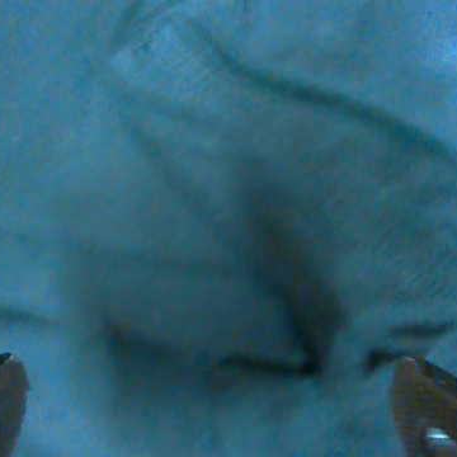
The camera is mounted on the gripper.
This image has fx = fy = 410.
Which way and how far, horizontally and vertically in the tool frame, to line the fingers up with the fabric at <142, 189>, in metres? Move the gripper 0.023 metres left and 0.023 metres up.
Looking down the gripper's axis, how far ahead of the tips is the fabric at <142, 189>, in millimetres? The fabric at <142, 189>: 65 millimetres.
